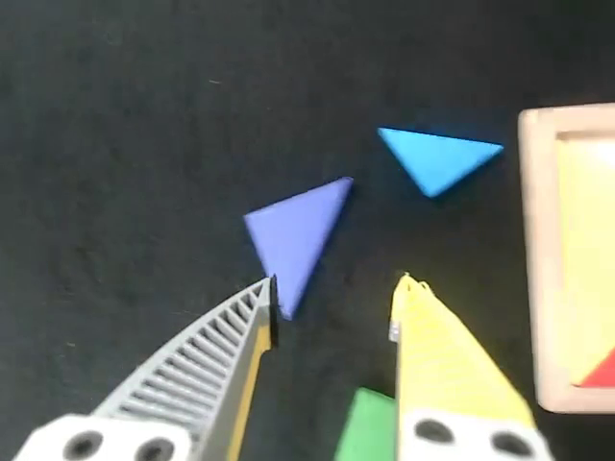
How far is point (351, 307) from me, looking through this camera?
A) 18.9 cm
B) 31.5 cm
A
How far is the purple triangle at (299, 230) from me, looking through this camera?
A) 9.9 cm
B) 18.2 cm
B
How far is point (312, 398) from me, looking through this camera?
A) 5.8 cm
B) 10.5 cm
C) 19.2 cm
C
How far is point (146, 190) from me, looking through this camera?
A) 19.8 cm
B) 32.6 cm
A
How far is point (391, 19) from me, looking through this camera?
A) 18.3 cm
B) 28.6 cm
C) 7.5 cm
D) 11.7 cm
A
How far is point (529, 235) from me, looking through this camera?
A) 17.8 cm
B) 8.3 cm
A
